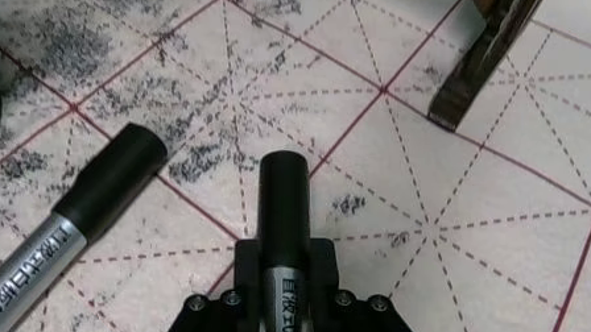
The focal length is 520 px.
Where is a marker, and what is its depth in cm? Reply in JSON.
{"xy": [123, 169], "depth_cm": 19.5}
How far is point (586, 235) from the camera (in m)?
0.200
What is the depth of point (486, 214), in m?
0.205
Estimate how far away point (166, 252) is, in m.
0.190
